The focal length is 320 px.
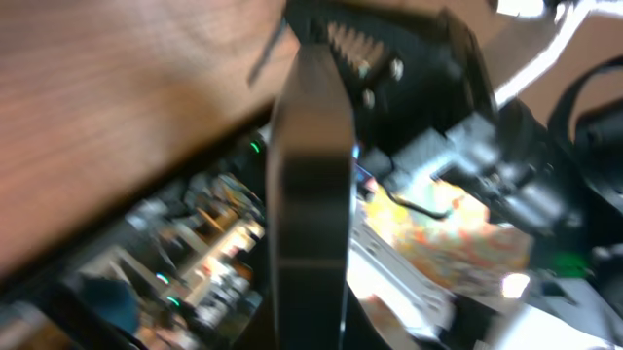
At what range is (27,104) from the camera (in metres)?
0.145

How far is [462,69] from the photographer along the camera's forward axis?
0.144m

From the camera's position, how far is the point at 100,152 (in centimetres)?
21.7

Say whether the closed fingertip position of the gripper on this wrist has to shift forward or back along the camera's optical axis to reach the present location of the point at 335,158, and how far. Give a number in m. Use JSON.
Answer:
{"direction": "back", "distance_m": 0.045}

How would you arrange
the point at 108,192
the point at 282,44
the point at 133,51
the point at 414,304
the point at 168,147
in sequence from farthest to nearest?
the point at 414,304
the point at 282,44
the point at 168,147
the point at 108,192
the point at 133,51

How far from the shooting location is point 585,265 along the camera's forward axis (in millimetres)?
180

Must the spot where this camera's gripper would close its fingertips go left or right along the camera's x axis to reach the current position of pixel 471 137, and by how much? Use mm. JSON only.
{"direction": "right", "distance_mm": 76}

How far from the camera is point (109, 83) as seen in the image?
17.5cm

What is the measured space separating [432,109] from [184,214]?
302 millimetres

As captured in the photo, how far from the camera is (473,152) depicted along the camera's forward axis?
16.5 cm

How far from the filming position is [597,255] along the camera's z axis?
0.179 m

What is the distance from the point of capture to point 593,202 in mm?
177

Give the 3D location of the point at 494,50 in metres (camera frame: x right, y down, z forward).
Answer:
(0.090, -0.062, 0.155)

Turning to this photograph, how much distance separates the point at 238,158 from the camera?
39.3 centimetres

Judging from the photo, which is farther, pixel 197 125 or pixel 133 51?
pixel 197 125

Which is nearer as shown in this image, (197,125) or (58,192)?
(58,192)

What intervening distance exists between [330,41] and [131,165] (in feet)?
0.664

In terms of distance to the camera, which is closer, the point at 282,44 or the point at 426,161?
the point at 426,161

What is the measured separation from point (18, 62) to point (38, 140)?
5.2 centimetres

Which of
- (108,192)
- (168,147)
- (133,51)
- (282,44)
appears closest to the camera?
(133,51)

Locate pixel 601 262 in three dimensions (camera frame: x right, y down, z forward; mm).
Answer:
(164, 49, 178)

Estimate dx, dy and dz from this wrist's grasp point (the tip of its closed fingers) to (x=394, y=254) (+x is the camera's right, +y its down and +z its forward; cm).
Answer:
(10.4, 6.4, 30.0)

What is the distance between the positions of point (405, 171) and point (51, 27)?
6.64 inches

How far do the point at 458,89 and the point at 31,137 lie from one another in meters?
0.213

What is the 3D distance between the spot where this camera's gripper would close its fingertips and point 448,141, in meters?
0.098

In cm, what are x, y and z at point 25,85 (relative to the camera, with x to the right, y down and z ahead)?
(-12.6, -4.0, 13.7)

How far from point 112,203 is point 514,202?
1.044ft
